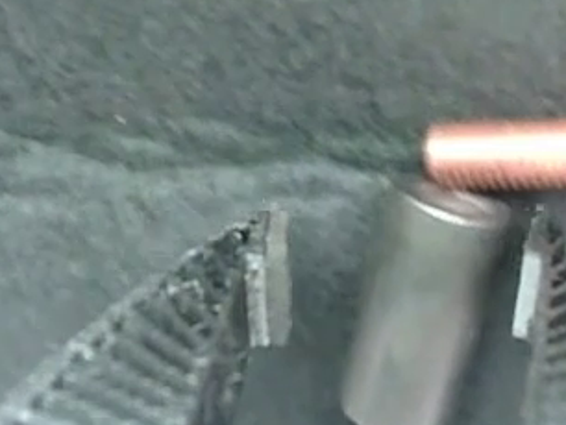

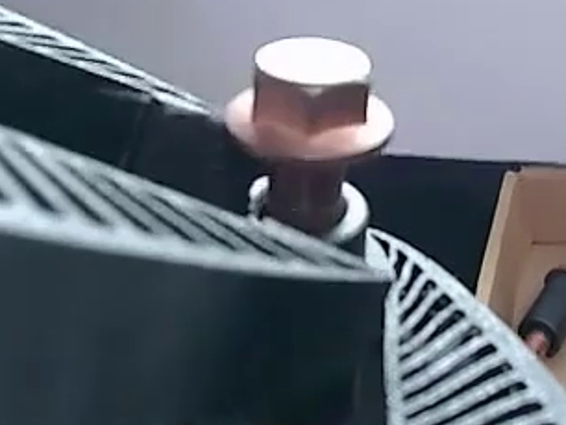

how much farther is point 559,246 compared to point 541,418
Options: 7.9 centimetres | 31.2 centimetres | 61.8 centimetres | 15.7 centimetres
31.2 centimetres
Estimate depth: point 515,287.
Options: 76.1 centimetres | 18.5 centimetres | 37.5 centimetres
37.5 centimetres
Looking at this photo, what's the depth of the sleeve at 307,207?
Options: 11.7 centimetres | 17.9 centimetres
11.7 centimetres
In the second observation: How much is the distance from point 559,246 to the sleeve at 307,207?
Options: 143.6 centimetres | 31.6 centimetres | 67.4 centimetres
31.6 centimetres
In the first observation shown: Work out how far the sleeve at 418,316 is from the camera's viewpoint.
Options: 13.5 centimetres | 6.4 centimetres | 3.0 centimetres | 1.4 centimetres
13.5 centimetres
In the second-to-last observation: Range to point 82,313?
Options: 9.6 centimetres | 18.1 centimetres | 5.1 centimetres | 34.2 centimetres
18.1 centimetres
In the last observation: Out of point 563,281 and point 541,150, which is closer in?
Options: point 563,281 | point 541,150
point 563,281
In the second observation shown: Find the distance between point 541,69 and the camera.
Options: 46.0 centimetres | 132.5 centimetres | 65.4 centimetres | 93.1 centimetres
46.0 centimetres
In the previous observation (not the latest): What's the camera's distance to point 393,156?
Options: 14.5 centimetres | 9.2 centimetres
14.5 centimetres
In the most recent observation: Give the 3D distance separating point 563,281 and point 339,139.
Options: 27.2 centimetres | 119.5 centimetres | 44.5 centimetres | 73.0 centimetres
27.2 centimetres
